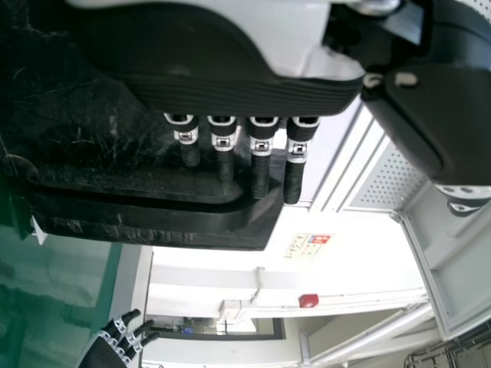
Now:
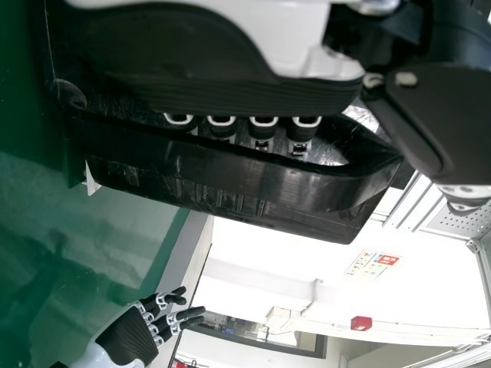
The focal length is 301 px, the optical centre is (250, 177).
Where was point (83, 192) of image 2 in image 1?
[34, 241]
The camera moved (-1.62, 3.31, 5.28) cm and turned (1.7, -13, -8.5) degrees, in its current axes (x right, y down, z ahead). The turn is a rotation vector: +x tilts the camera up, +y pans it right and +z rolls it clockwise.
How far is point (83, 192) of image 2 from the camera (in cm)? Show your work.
In image 1: (34, 241)
Lens distortion: too large to triangulate
Estimated depth ≈ 29.1 cm
